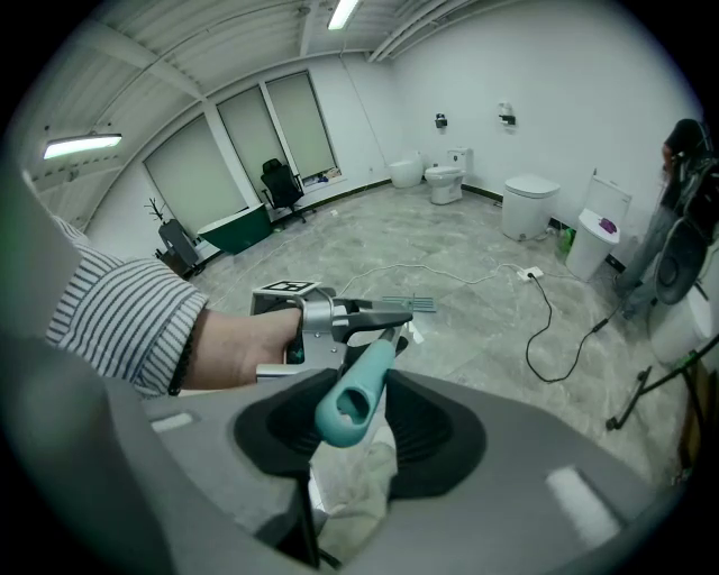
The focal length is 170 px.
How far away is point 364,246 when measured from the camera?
161.8 cm

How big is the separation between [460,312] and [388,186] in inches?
118.13

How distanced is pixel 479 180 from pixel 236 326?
2983 mm

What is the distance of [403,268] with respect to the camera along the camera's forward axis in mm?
1262

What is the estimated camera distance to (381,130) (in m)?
2.549

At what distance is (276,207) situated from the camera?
8.423 feet

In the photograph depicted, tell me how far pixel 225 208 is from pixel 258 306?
12.271 feet

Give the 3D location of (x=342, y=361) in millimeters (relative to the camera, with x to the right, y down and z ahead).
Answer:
(-16, 61, 132)

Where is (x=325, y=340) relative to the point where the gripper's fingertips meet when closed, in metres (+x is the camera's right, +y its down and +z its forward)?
(-0.025, -0.005, 0.040)

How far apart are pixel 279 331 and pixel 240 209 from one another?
3705 millimetres

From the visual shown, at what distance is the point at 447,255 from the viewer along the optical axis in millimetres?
1253

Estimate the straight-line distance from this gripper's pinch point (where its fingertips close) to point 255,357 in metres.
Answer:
0.083

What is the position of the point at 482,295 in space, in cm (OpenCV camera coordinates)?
(75.0, 5.7, 92.0)

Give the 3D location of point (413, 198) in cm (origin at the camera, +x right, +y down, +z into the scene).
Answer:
(78.6, -132.1, 230.3)

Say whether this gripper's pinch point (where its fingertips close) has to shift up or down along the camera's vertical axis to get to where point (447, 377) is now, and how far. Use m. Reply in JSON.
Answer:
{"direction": "down", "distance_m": 0.365}

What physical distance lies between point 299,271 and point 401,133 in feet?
11.166

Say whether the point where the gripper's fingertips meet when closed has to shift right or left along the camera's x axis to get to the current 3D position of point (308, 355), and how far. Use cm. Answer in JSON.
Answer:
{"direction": "left", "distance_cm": 3.5}

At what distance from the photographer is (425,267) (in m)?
1.215

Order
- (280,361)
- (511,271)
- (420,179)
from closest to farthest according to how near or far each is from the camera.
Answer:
(280,361) < (511,271) < (420,179)

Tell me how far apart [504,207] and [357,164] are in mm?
2752

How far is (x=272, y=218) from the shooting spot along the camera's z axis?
2833 millimetres

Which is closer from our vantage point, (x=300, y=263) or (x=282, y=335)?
(x=282, y=335)

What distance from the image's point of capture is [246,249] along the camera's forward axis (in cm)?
253.7

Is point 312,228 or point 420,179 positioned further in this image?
point 420,179

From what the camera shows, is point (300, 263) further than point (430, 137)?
No

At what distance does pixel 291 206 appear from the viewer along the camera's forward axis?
2660 millimetres

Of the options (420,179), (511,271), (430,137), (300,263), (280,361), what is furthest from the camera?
(420,179)
